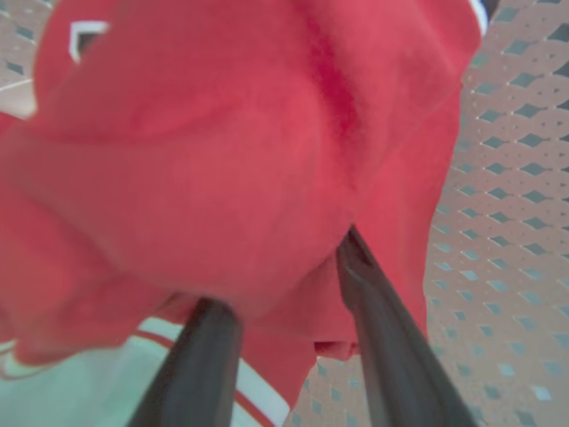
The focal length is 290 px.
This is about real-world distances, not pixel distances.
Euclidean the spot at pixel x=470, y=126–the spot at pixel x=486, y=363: 119 mm
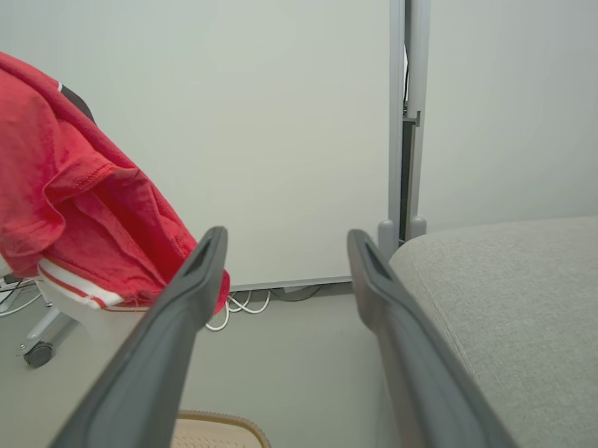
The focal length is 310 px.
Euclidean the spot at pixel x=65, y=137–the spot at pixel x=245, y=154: 558 mm
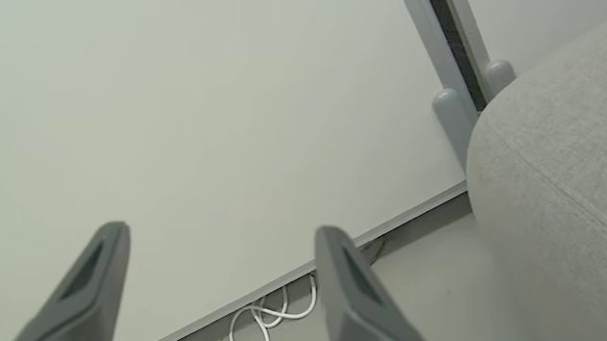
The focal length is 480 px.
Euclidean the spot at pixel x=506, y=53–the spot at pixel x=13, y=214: 831 mm
